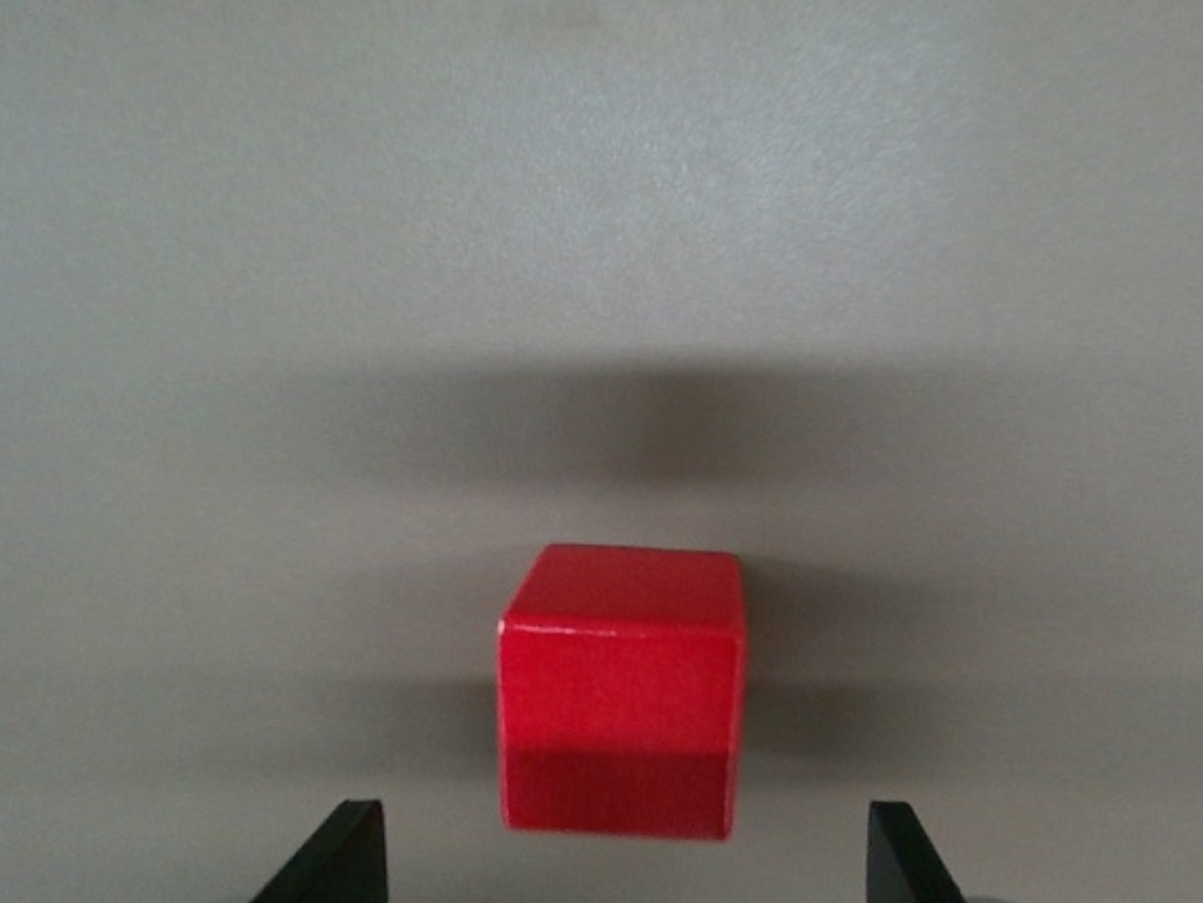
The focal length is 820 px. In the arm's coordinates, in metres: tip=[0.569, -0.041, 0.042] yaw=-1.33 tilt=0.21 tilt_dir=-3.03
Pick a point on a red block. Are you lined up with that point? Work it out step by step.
Red block: at (621, 686)
Going straight down, the gripper lands at: (632, 793)
Gap right in the image ~ -0.002 m
Gap up in the image ~ 0.025 m
Image right, in the arm's axes = (cos(yaw), sin(yaw)) = (cos(-1.33), sin(-1.33)) = (0.238, -0.971)
Image up, in the arm's axes = (-sin(yaw), cos(yaw)) = (0.971, 0.238)
Move = gap right * image right + gap up * image up = -0.002 * (0.238, -0.971) + 0.025 * (0.971, 0.238) = (0.024, 0.008) m
Target = tip + move = (0.569, -0.041) + (0.024, 0.008) = (0.593, -0.033) m
Distance to move = sqrt(0.024**2 + 0.008**2) = 0.025 m
Lined up (within 0.02 m)? 0.025 >= 0.02, so no
